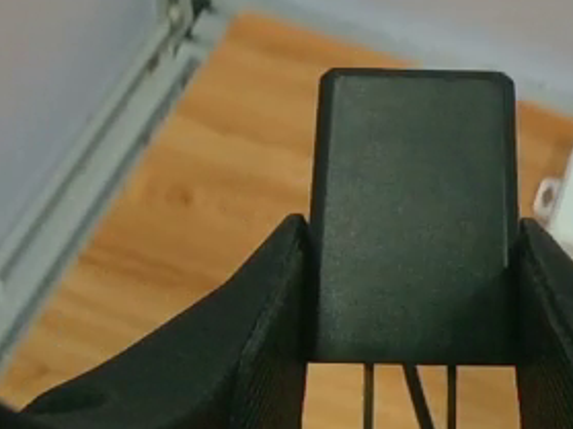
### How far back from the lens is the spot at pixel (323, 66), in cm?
58.1 centimetres.

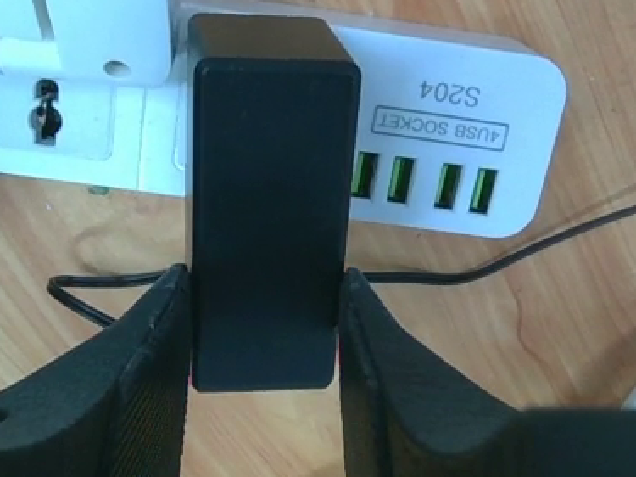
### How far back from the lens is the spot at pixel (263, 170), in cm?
13.5 centimetres.

